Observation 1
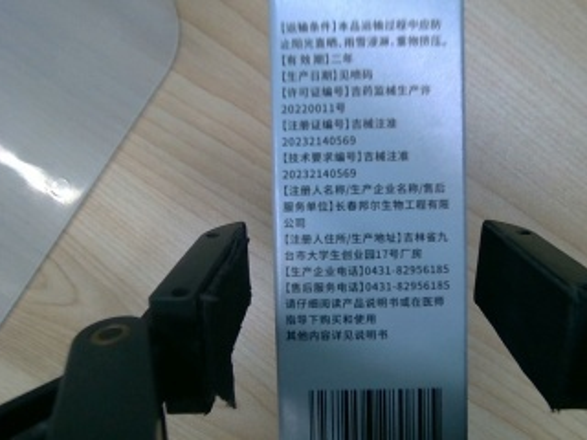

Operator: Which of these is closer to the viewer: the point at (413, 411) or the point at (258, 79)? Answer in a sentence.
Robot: Out of the point at (413, 411) and the point at (258, 79), closest to the camera is the point at (413, 411).
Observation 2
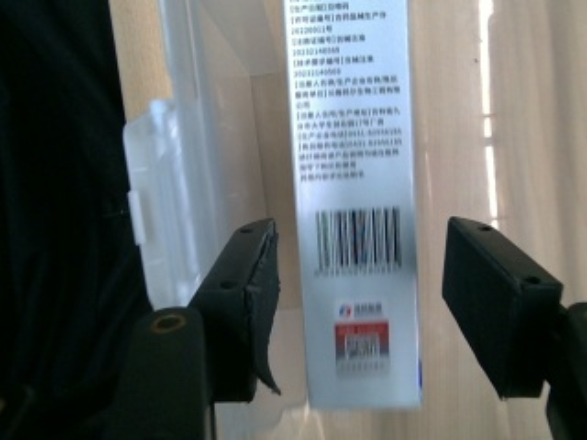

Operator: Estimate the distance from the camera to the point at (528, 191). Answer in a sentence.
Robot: Measured from the camera, the point at (528, 191) is 20 centimetres away.
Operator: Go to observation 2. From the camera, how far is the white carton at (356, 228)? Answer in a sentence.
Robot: The depth of the white carton at (356, 228) is 12 centimetres.
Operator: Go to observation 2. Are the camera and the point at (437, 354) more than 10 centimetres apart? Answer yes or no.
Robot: yes
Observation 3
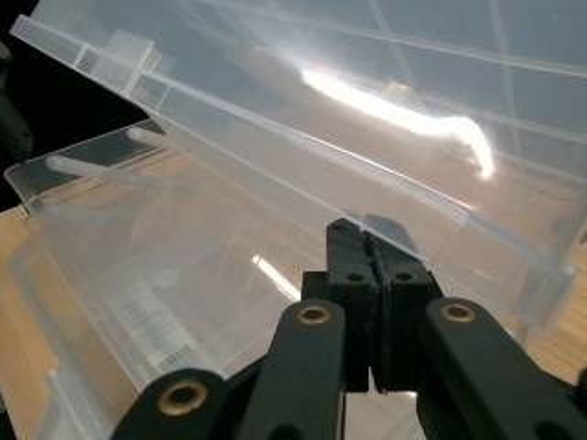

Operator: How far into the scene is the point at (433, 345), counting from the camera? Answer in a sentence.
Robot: The point at (433, 345) has a depth from the camera of 7 centimetres.
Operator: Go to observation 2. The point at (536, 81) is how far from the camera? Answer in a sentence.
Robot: The distance between the lens and the point at (536, 81) is 19 centimetres.
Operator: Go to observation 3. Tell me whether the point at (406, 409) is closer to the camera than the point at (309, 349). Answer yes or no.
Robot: no
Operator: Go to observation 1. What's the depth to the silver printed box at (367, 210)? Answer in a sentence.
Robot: The depth of the silver printed box at (367, 210) is 7 centimetres.
